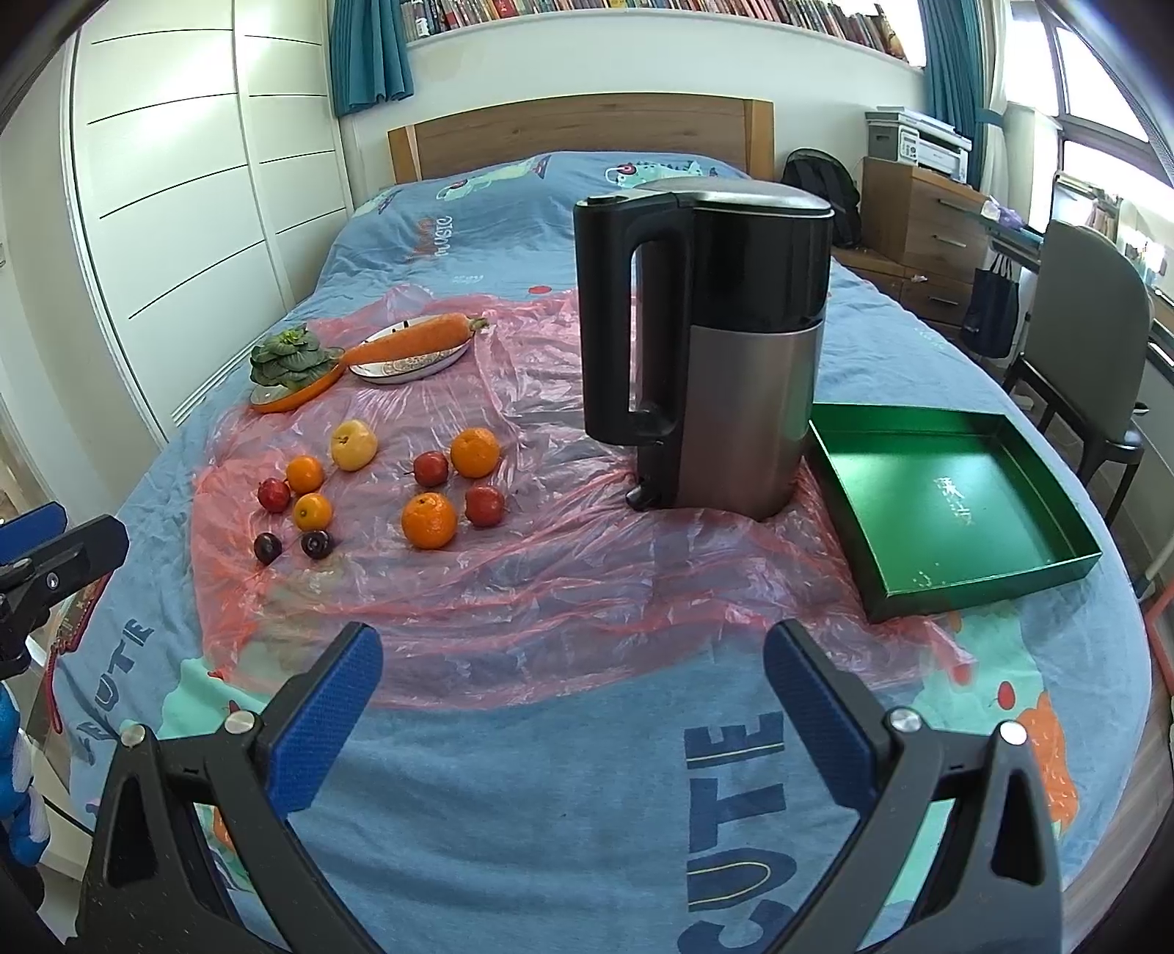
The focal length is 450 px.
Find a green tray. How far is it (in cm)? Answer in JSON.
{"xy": [947, 511], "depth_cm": 30.1}
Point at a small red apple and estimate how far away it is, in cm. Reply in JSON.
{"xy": [275, 494], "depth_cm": 38.1}
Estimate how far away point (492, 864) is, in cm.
17.5
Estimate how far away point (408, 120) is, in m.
1.32
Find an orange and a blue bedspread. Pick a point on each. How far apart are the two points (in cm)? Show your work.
Orange: at (430, 518), depth: about 33.5 cm
Blue bedspread: at (572, 823), depth: about 19.0 cm
Gap across the image: about 18.8 cm
Depth gap = 33.5 - 19.0 = 14.5 cm
Total distance = sqrt(gap across the image^2 + depth gap^2) = sqrt(18.8^2 + 14.5^2) = 23.7 cm
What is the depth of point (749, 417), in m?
0.28
